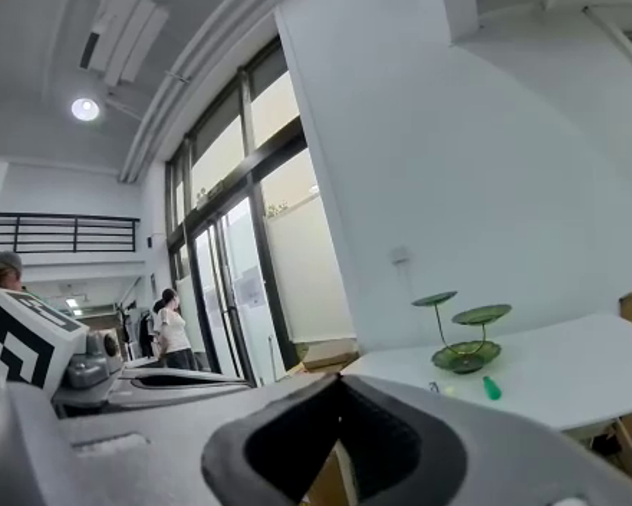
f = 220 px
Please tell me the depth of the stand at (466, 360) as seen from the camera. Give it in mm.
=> Roughly 605 mm from the viewpoint.
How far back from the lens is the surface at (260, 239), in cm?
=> Roughly 212 cm from the viewpoint.
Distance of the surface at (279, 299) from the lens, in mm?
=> About 2013 mm from the camera.
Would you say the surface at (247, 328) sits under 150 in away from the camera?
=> yep
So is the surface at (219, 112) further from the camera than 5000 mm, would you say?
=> nope
